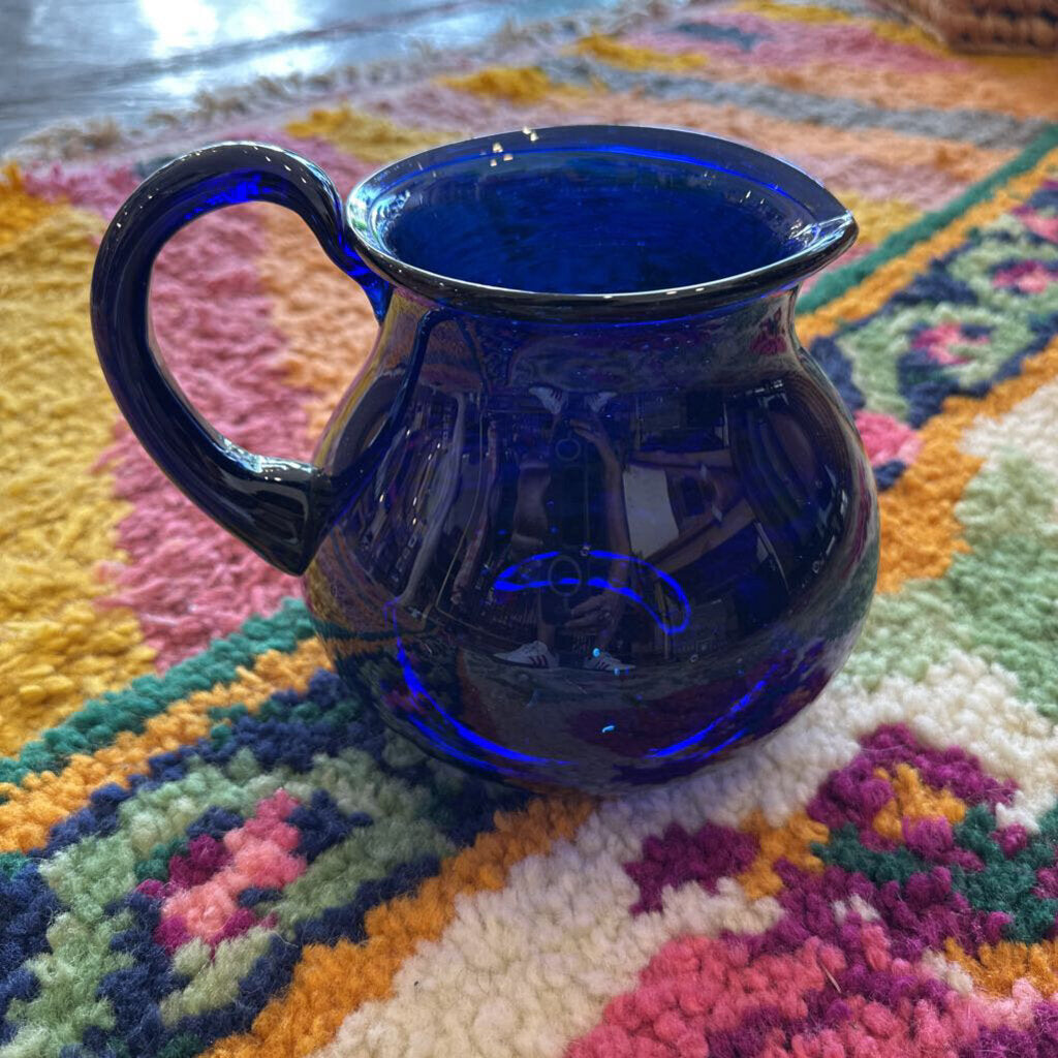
Query: Check if the point at (x=894, y=559) is closer to camera than the pitcher rim near (x=620, y=302). Return a boolean.
Result: false
Query: In this picture, how far from the camera is the cobalt blue glass pitcher near (x=547, y=443)? Use a full sentence.
Result: The cobalt blue glass pitcher near (x=547, y=443) appears at a camera distance of 14.4 inches.
Query: I'd like to know the distance between the glass pitcher handle near (x=151, y=391) and the cobalt blue glass pitcher near (x=547, y=443). Use a full sentence.
Result: The vector from the glass pitcher handle near (x=151, y=391) to the cobalt blue glass pitcher near (x=547, y=443) has a length of 3.9 inches.
